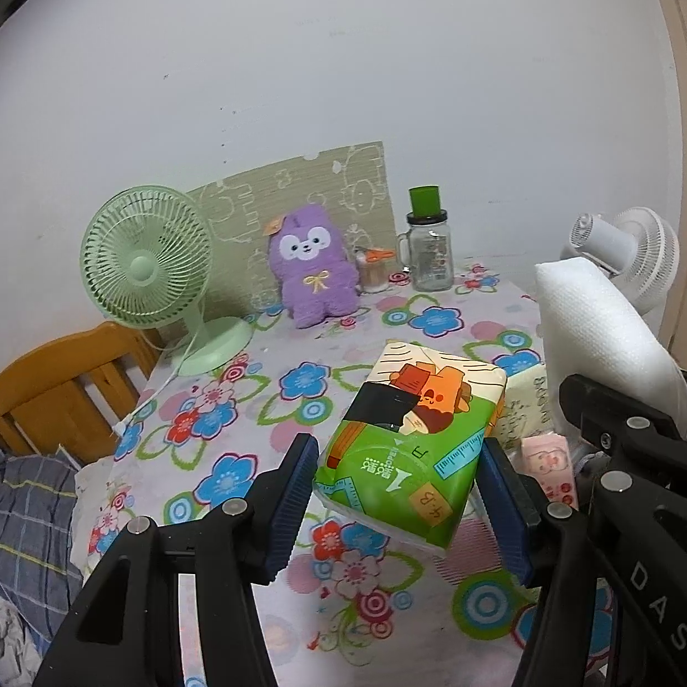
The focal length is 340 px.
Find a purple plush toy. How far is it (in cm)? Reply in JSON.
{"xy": [313, 265], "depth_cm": 55.9}
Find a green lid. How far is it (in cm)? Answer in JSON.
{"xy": [425, 202], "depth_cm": 54.2}
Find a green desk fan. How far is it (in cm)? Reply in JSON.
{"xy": [146, 265], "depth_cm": 36.5}
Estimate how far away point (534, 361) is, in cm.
41.8
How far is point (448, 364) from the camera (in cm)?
13.3
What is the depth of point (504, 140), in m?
0.635
